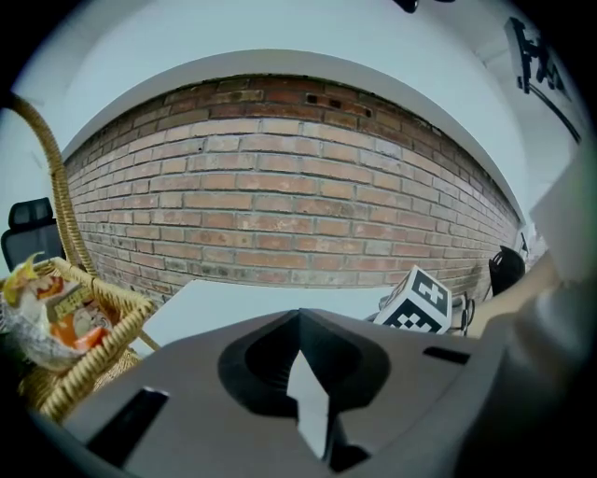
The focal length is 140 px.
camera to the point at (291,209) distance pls Roughly 412 mm.
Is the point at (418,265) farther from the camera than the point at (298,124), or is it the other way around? The point at (418,265).
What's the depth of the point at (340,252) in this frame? Roughly 456 mm.
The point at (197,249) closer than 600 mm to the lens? Yes.
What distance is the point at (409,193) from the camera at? Roughly 428 mm.
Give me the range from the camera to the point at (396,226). Roughly 452 mm.
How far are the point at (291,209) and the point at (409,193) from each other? Roughly 437 mm.
